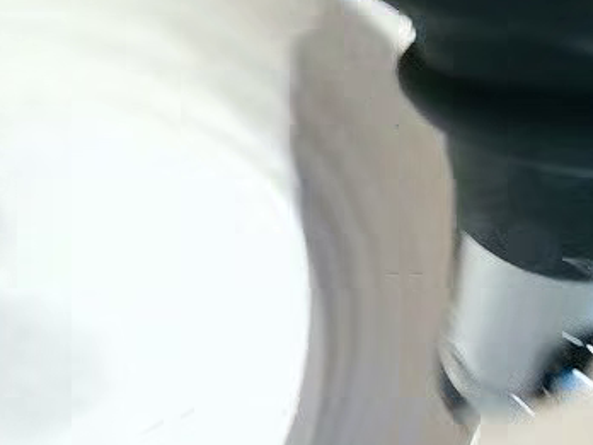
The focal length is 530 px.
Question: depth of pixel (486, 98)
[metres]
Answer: It's roughly 0.08 metres from the lens.

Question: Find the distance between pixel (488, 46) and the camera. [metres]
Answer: Roughly 0.07 metres from the viewpoint.

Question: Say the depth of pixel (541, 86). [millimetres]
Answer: The depth is 72 millimetres.

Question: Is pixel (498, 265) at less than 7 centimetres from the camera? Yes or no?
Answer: no

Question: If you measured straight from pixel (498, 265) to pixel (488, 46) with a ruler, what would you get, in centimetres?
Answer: Approximately 6 centimetres.

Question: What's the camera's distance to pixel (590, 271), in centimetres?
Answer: About 11 centimetres from the camera.

